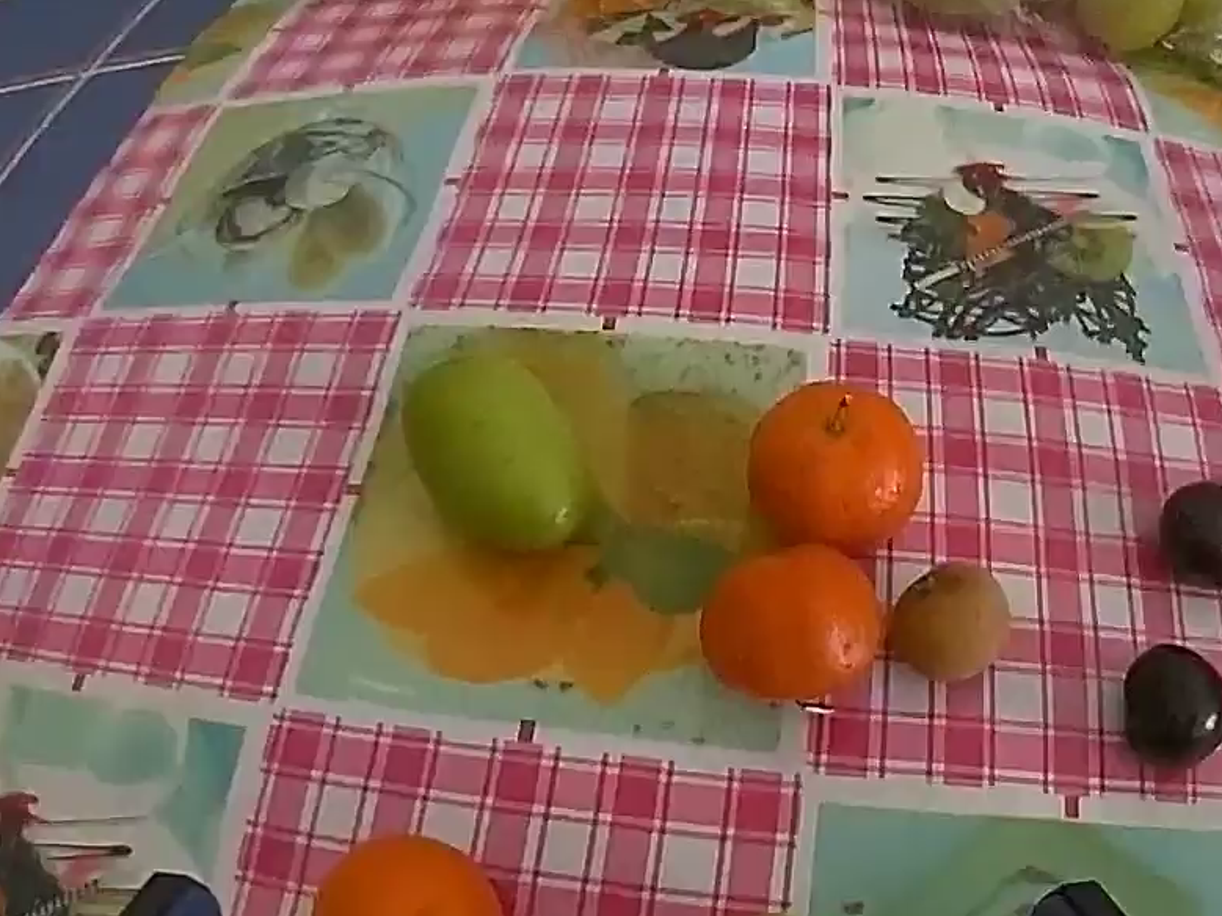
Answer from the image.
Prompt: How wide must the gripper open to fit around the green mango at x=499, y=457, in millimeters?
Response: approx. 36 mm

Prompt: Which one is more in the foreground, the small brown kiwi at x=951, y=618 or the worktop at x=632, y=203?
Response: the small brown kiwi

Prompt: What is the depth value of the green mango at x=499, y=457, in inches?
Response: approx. 8 in

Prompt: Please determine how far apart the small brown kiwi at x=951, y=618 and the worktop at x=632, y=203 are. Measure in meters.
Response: approx. 0.17 m

